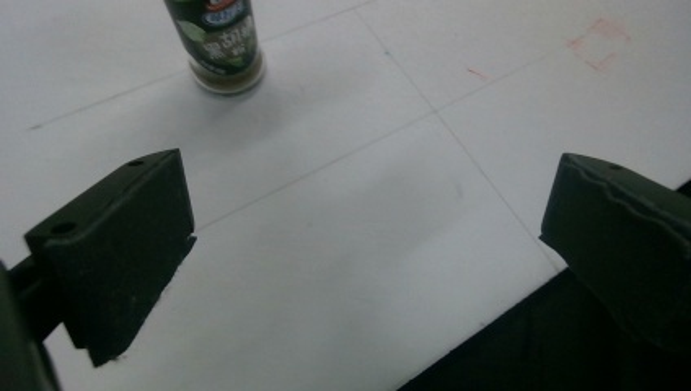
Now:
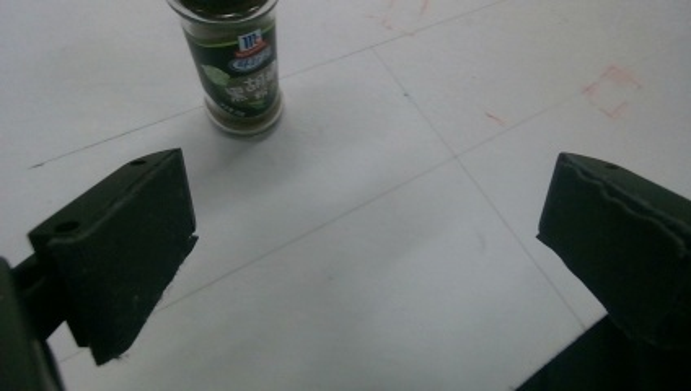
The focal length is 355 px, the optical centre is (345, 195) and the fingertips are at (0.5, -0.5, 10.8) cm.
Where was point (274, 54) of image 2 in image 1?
[248, 10]
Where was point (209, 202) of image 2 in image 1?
[195, 158]
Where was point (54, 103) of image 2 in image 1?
[49, 70]
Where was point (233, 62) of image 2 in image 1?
[206, 16]
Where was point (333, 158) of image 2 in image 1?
[314, 115]
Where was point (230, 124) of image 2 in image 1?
[213, 84]
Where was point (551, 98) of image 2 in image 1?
[535, 52]
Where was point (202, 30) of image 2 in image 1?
out of view
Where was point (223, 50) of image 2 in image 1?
[195, 4]
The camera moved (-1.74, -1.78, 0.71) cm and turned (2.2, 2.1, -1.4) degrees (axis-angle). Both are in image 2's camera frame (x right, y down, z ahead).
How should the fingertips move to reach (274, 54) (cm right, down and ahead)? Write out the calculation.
Match in image 1: (248, 10)
Lens distortion: small
Corrected for the turn = (248, 10) rotated by (-2.2, -2.1, 1.4) degrees = (240, 23)
Disparity in x = 240 - 274 = -34 px
Pixels from centre = 240 - 345 = -105 px
Depth = (focal length · move right - pixels from centre · move ahead) / disparity = (355 · (-1.74) - (-105) · 0.71) / (-34) = (-617.7 - (-74.55)) / (-34) = -543.15 / (-34) = 16.0 cm
Right of the camera = (x - centre x) · depth / focal length = (274 - 345) · 16.0 / 355 = -3.2 cm
Down from the camera = (y - centre y) · depth / focal length = (54 - 195) · 16.0 / 355 = -6.4 cm
Offset = (right, down, depth) - fingertips = (-3.2, -6.4, 16.0) - (0.5, -0.5, 10.8) = (-3.7, -5.9, 5.2) cm
Between the fingers? no
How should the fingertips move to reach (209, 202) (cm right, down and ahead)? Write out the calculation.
Match in image 1: (195, 158)
Lens distortion: small
Corrected for the turn = (195, 158) rotated by (-2.2, -2.1, 1.4) degrees = (181, 167)
Disparity in y = 167 - 202 = -35 px
Pixels from centre = 167 - 195 = -28 px
Depth = (focal length · move down - pixels from centre · move ahead) / disparity = (355 · (-1.78) - (-28) · 0.71) / (-35) = (-631.9 - (-19.88)) / (-35) = -612.02 / (-35) = 17.5 cm
Right of the camera = (x - centre x) · depth / focal length = (209 - 345) · 17.5 / 355 = -6.7 cm
Down from the camera = (y - centre y) · depth / focal length = (202 - 195) · 17.5 / 355 = 0.3 cm
Offset = (right, down, depth) - fingertips = (-6.7, 0.3, 17.5) - (0.5, -0.5, 10.8) = (-7.2, 0.8, 6.7) cm
Between the fingers? no
